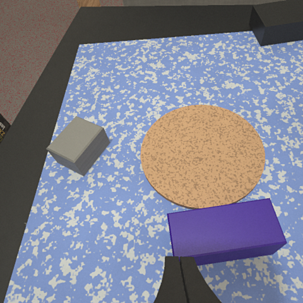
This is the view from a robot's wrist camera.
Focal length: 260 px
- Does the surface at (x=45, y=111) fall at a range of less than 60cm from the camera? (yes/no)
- Yes.
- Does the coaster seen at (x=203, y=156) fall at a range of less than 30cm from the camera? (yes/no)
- Yes.
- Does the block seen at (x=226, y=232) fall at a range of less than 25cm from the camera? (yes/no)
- Yes.
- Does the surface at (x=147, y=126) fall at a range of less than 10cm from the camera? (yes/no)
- No.
